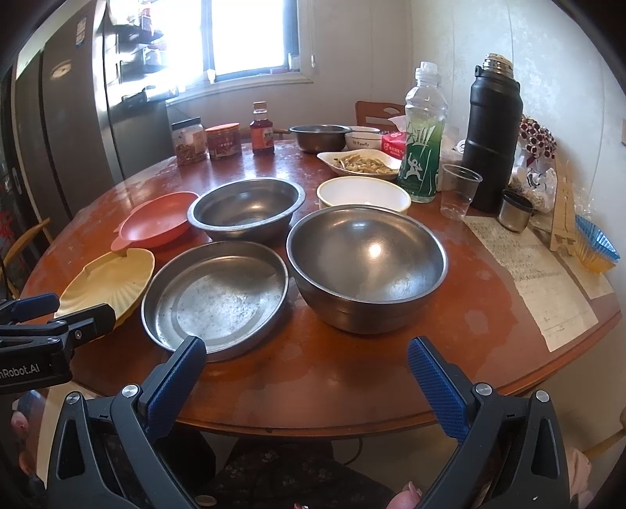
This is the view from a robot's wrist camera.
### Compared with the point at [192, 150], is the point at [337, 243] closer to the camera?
Yes.

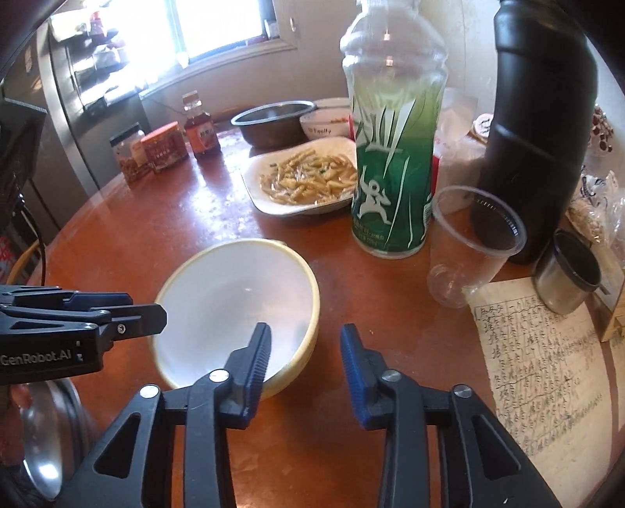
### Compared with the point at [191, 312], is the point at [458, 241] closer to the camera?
Yes.

